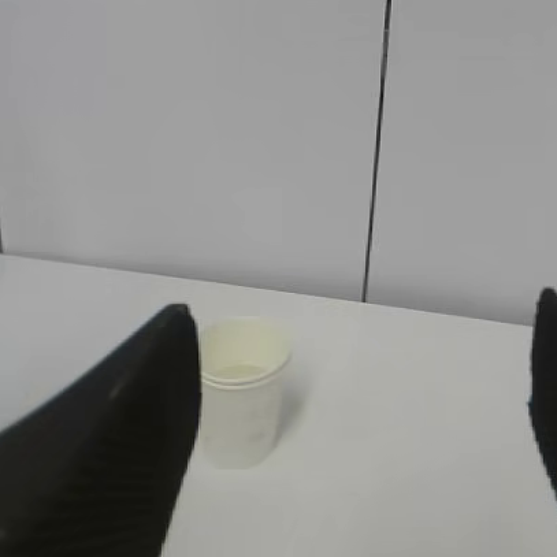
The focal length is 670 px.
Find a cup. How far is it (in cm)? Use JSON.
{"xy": [242, 351], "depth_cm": 51.4}
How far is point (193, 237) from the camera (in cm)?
71.9
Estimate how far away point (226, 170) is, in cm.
68.3
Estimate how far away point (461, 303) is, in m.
0.71
